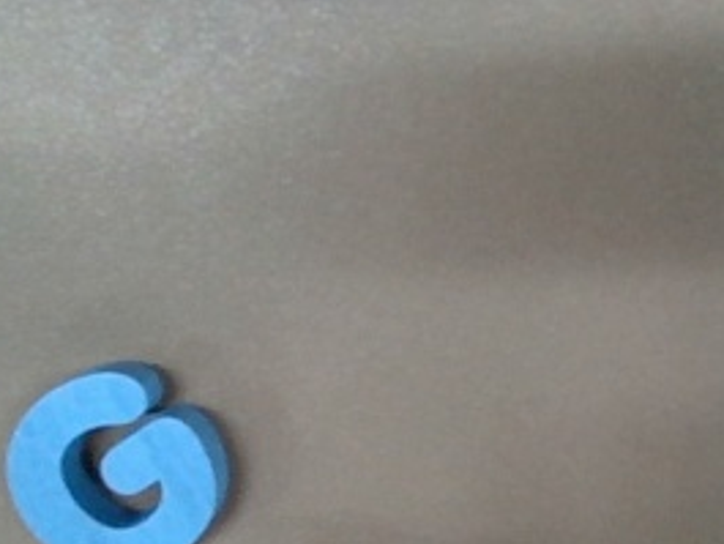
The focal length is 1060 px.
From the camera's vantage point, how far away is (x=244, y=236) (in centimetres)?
16.7

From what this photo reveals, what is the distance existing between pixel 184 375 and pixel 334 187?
0.039m

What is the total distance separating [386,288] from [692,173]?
1.94 inches

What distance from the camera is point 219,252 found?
16.8 cm

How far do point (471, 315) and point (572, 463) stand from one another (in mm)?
28

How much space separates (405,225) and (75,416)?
0.190 ft

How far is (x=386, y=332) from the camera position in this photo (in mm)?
166

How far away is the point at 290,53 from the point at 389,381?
5.2cm

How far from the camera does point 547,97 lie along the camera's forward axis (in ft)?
0.519

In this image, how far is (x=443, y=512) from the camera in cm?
16.8

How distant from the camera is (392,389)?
167 millimetres

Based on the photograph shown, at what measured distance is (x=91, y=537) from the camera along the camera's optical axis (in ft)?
0.541

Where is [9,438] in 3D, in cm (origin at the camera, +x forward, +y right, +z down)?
(17.6, -5.7, 2.7)

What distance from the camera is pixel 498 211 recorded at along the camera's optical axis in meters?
0.161

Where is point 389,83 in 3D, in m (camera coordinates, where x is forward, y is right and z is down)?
(0.161, 0.004, -0.028)

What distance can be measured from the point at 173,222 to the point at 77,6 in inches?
1.37

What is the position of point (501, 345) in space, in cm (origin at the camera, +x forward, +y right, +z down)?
(16.3, 2.2, 1.2)

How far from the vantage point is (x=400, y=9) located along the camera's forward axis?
0.160 m
